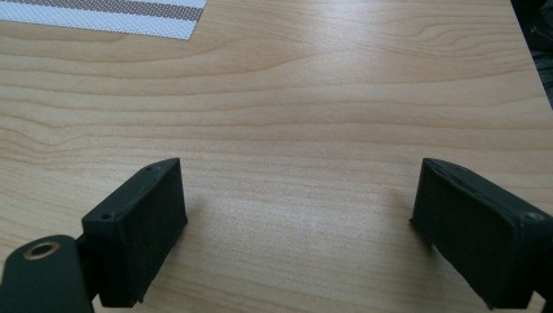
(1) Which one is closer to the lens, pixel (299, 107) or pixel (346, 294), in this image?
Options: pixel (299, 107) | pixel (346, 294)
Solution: pixel (346, 294)
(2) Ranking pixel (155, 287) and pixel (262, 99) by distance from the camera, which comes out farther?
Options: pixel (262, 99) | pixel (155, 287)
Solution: pixel (262, 99)
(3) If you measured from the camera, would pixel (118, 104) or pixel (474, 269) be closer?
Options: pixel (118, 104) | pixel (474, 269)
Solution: pixel (474, 269)
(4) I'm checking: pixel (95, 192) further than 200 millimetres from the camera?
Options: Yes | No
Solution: No
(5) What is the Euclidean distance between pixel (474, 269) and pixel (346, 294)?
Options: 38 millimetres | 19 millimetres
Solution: 38 millimetres
